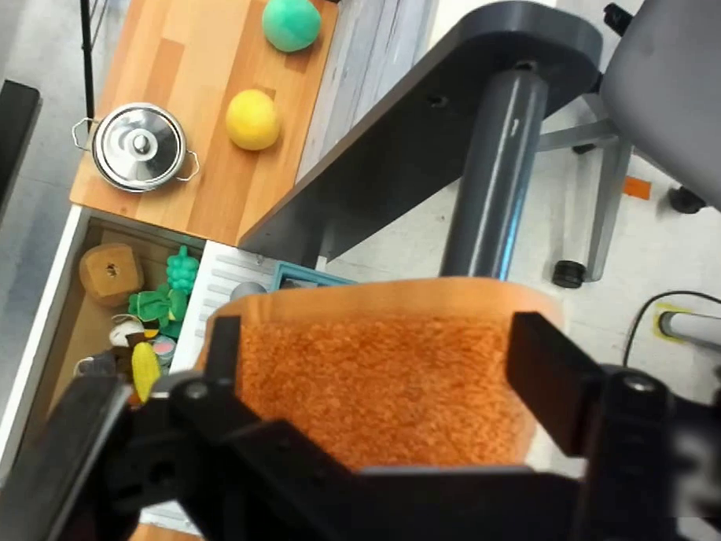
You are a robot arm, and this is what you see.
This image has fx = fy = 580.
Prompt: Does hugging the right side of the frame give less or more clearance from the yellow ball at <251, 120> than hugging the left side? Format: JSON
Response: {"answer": "more"}

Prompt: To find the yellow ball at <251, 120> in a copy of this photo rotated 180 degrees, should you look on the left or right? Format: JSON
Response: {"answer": "right"}

